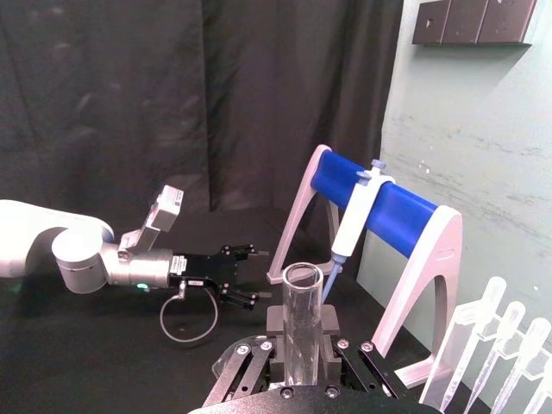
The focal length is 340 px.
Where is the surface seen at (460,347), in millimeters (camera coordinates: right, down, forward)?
(198, 150, 361)

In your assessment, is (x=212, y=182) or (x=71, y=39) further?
(x=212, y=182)

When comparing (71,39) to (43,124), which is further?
(43,124)

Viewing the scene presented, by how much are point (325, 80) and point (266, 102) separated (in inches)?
6.64

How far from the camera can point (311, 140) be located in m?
0.95

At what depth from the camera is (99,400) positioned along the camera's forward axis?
41.9cm

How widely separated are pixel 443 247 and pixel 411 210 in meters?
0.06

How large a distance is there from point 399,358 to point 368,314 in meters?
0.10

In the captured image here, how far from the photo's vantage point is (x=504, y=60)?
0.65 metres

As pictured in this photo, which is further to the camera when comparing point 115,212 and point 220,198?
point 220,198

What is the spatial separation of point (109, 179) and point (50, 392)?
19.94 inches

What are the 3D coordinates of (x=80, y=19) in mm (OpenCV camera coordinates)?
(-385, -373, 666)

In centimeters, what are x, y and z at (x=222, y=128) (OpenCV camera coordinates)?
(-13.6, -20.4, 87.1)

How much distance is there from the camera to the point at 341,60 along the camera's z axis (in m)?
0.88

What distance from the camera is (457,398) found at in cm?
46.9

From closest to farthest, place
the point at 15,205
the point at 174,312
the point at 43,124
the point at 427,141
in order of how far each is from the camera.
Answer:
the point at 15,205, the point at 174,312, the point at 43,124, the point at 427,141

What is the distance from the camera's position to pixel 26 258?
0.44m

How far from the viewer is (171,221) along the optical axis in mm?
399

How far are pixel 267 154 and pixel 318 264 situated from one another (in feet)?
1.16

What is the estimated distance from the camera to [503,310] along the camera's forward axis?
2.358ft

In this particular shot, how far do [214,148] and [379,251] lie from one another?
59.9 cm

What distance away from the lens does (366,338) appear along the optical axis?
56.4cm

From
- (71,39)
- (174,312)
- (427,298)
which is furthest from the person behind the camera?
(427,298)
